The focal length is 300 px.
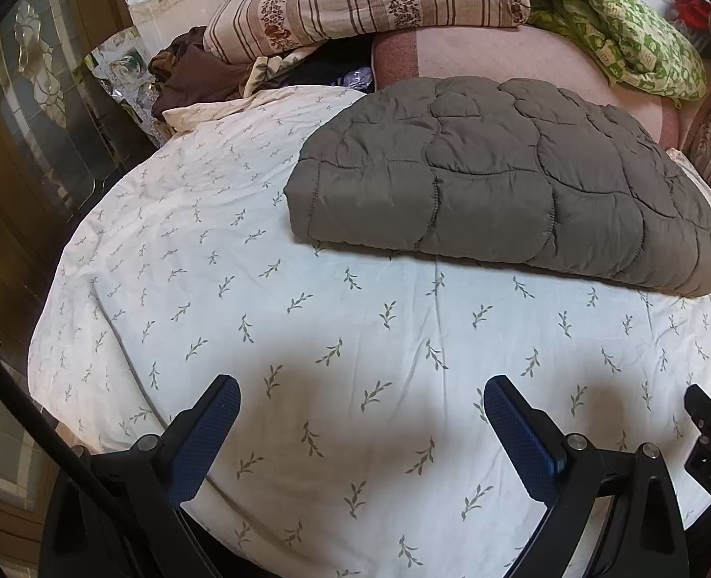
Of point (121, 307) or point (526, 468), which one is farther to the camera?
point (121, 307)

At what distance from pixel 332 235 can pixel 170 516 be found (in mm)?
239

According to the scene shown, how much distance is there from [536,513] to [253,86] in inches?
32.16

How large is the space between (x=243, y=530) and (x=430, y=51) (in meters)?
0.76

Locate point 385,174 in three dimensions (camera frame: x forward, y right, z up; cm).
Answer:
(21.8, 2.2, 8.7)

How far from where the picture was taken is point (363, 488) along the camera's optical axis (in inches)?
6.16

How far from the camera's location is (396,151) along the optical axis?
0.23m

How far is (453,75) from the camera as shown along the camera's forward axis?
1.563 ft

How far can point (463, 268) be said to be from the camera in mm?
254

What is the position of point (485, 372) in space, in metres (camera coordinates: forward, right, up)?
(0.191, 0.090, -0.058)

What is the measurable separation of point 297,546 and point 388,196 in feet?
0.83

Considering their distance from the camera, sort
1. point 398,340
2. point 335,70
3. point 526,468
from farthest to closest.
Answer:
1. point 335,70
2. point 398,340
3. point 526,468

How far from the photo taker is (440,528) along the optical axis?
0.13 metres

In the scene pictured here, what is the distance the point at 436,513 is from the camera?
0.460ft

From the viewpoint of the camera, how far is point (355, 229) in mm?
247

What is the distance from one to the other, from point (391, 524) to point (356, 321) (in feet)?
0.49

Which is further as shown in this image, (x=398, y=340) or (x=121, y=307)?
(x=121, y=307)

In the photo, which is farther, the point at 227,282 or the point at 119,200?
the point at 119,200

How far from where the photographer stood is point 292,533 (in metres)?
0.14

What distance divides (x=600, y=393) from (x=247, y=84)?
0.79 metres

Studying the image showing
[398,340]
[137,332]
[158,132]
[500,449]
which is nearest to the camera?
[500,449]

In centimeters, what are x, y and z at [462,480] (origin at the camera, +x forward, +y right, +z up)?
(15.0, 6.5, -11.7)

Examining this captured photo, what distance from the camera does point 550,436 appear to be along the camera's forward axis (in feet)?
0.22
